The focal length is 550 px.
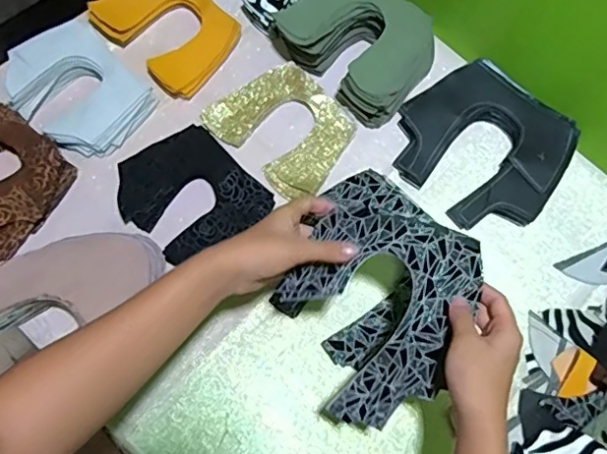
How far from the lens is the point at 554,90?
65.2cm

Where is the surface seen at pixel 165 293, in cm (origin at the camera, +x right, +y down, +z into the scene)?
(-10.5, 5.1, 42.8)

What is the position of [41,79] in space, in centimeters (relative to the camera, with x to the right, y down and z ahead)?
(-30.2, -17.2, 64.5)

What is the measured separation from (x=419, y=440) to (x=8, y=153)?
56.1 centimetres

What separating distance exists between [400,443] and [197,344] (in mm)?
229

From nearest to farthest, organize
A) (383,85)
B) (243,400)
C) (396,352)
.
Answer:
(396,352) < (243,400) < (383,85)

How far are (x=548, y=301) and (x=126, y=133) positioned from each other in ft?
1.709

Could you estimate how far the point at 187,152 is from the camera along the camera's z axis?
63.0 cm

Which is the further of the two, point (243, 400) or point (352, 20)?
point (352, 20)

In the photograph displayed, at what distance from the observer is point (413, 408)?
56.0 cm

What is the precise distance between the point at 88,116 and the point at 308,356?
369mm

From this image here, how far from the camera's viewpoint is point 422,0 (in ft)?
2.291

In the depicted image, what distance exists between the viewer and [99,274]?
551mm

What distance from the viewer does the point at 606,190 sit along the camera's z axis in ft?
2.129

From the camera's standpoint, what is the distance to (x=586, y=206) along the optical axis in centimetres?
64.4

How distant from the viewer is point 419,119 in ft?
2.131

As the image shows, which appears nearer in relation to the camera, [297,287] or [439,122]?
[297,287]

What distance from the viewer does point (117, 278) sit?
1.819ft

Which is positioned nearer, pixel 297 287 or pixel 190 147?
pixel 297 287

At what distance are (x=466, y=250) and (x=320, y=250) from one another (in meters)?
0.129

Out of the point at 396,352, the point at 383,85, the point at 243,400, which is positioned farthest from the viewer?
the point at 383,85

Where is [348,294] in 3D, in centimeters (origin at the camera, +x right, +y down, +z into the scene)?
(5.0, 7.3, 59.8)

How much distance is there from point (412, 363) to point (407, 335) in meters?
0.026
